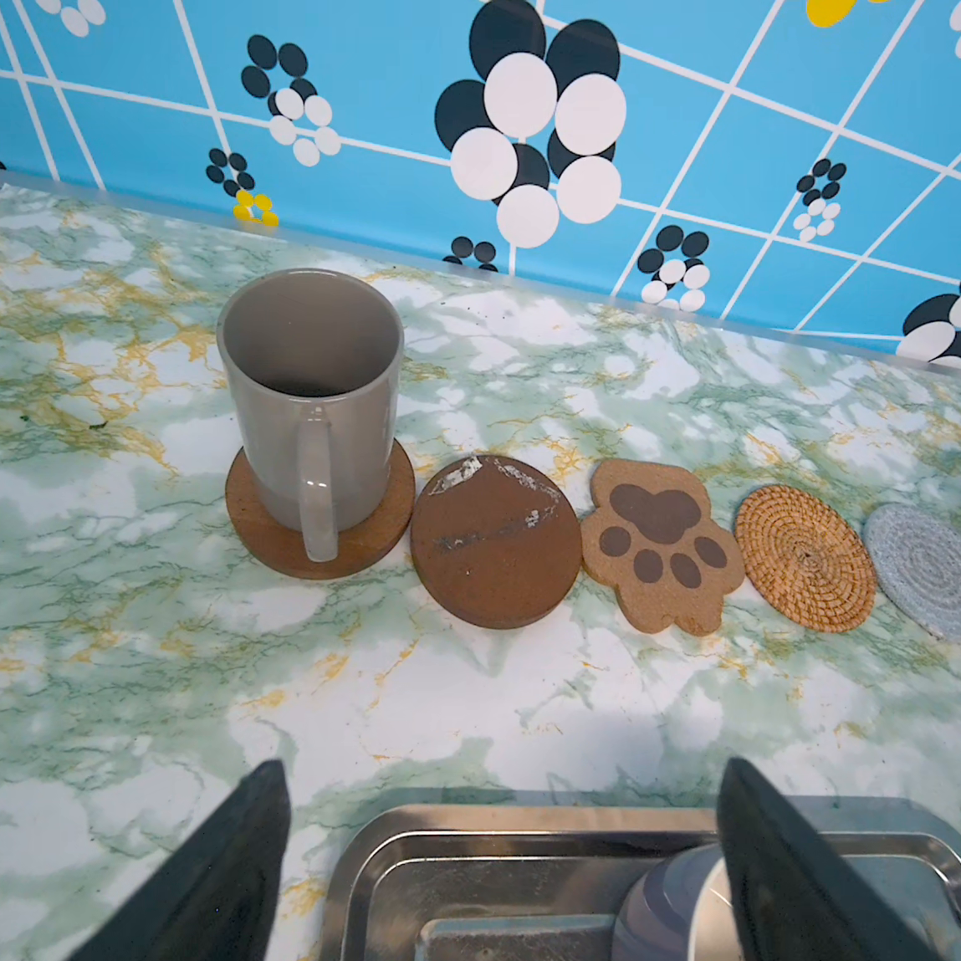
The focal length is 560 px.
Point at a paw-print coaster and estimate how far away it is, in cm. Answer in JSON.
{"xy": [658, 549], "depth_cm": 37.8}
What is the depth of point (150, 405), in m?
0.359
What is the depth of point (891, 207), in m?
0.499
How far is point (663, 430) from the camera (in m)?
0.448
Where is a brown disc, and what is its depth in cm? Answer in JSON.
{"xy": [496, 541], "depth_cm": 34.8}
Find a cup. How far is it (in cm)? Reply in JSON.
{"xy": [307, 332], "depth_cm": 29.1}
